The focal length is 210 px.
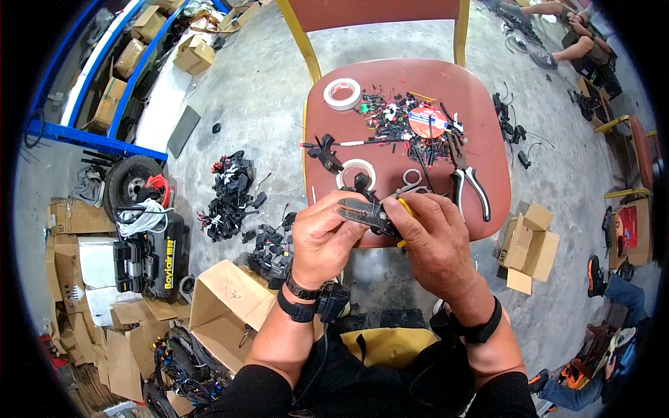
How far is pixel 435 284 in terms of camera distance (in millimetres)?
217

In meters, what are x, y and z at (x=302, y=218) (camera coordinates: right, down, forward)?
(-0.042, 0.006, 0.236)

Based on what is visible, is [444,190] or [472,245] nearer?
[444,190]

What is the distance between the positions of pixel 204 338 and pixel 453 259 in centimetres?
95.2

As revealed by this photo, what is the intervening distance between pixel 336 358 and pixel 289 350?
0.174 metres

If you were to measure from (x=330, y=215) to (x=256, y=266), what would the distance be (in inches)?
30.46

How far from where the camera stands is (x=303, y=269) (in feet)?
0.799

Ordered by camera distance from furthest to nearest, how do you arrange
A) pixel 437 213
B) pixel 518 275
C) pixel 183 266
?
pixel 183 266, pixel 518 275, pixel 437 213

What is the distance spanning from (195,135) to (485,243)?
1.639 meters

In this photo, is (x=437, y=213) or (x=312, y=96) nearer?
(x=437, y=213)

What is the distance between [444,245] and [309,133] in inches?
12.27

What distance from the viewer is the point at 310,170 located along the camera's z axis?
377mm

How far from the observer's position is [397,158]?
13.39 inches

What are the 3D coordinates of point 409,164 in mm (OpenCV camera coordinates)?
(116, -80, 336)

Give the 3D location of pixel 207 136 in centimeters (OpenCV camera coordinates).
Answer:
(-77.4, -44.5, 102.3)

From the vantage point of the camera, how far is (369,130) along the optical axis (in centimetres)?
35.6

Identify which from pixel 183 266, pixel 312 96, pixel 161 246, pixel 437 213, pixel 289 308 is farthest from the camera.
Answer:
pixel 183 266

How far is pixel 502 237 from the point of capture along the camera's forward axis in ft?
2.191

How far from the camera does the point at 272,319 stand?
28.5 cm

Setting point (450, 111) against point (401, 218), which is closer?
point (401, 218)

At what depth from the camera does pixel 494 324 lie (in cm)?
20.4

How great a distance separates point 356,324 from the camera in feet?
2.306

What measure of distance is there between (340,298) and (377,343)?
1.070ft
